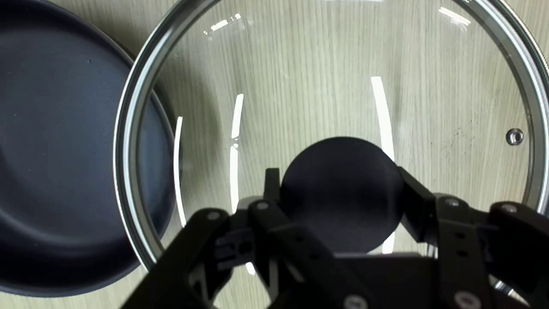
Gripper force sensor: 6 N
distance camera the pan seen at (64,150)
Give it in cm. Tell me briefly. Close to 33.0 cm.
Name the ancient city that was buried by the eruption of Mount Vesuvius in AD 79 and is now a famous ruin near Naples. The city was Pompeii.
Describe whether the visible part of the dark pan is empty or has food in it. Empty, with no food visible
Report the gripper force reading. The gripper force reading is 6 N.
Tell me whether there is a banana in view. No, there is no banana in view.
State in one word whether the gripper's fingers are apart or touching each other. Apart
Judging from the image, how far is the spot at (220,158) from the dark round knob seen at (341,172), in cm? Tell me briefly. Around 20.7 cm.
